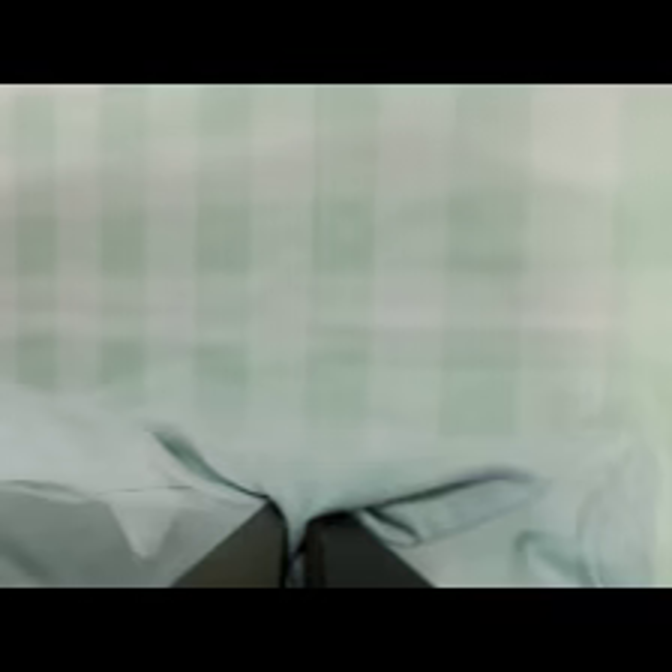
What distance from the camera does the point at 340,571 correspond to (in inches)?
5.57

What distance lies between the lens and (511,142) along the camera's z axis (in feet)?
1.136

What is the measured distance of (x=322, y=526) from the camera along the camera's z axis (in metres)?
0.166

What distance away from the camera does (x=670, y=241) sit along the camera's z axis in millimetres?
320

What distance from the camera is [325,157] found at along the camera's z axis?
1.259 ft

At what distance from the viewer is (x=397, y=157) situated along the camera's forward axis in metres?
0.369

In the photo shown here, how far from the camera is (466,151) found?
35.6 centimetres

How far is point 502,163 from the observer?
0.348 meters
